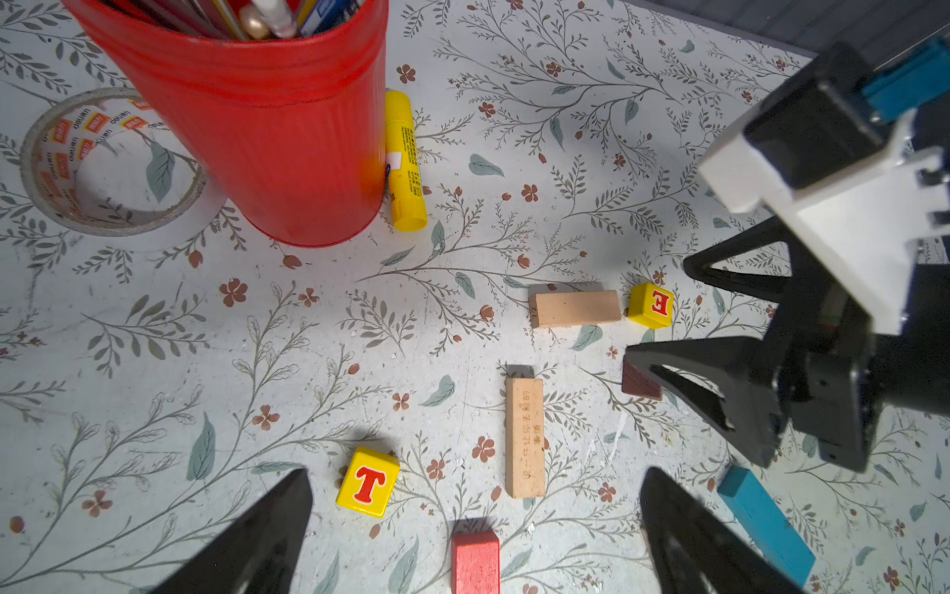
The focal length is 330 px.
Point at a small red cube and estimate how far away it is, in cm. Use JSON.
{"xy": [476, 564], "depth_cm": 21.3}
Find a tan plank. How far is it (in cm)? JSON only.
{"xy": [526, 477], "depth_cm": 23.3}
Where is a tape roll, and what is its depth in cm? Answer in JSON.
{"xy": [114, 178], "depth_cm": 21.6}
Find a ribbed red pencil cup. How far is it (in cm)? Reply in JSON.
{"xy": [275, 112], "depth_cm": 12.2}
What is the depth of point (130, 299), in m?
0.20
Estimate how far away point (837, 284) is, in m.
0.14
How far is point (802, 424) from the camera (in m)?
0.15
